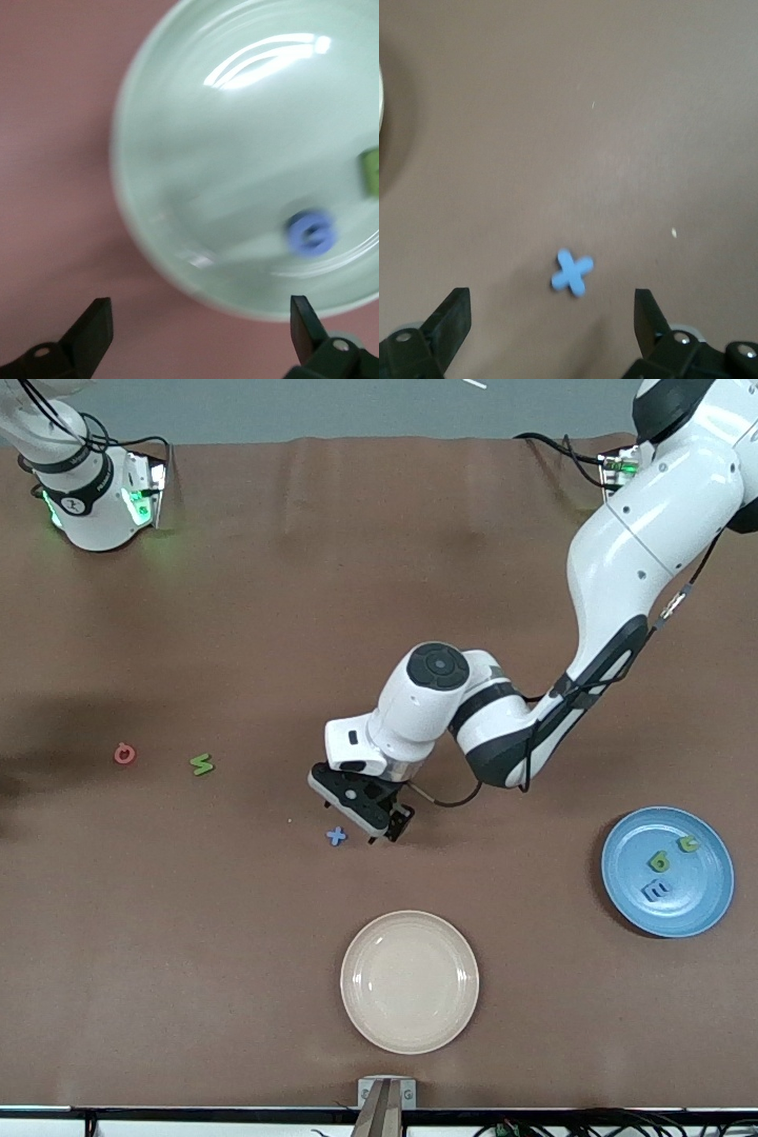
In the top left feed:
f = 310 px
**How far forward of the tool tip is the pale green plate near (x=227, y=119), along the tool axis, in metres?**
0.027

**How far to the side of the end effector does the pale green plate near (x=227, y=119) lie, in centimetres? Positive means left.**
-1.5

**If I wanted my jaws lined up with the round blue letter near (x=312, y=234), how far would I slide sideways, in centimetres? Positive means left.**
-6.9

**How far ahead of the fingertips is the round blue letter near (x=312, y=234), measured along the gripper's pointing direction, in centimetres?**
3.3

